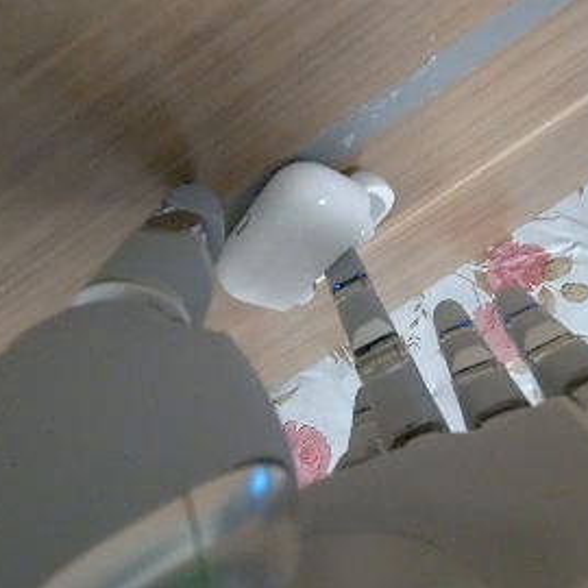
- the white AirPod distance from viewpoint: 0.160 meters
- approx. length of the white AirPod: 0.058 meters
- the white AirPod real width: 0.033 meters
